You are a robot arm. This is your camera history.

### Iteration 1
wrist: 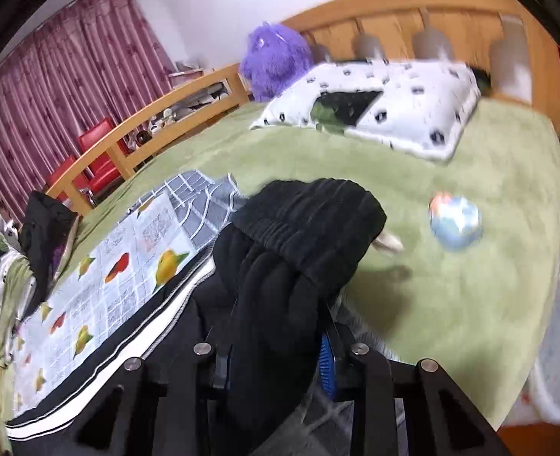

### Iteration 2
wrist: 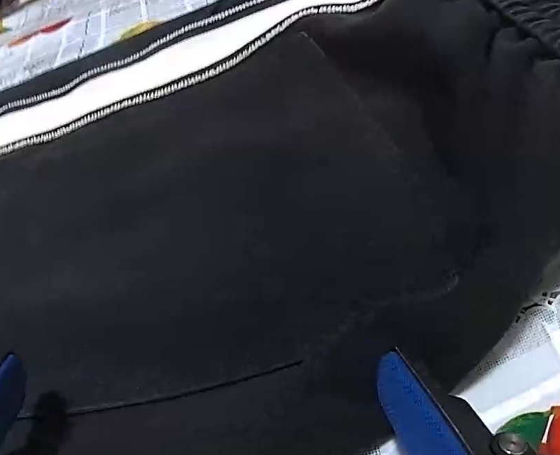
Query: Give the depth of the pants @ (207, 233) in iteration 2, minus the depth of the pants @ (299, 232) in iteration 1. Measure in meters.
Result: 0.022 m
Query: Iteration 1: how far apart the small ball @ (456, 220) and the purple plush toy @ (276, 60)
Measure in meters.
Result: 0.881 m
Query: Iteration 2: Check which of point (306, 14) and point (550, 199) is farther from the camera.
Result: point (306, 14)
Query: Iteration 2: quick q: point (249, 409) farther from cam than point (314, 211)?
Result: no
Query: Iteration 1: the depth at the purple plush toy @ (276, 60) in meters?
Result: 0.755 m
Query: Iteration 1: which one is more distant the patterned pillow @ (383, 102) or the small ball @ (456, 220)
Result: the patterned pillow
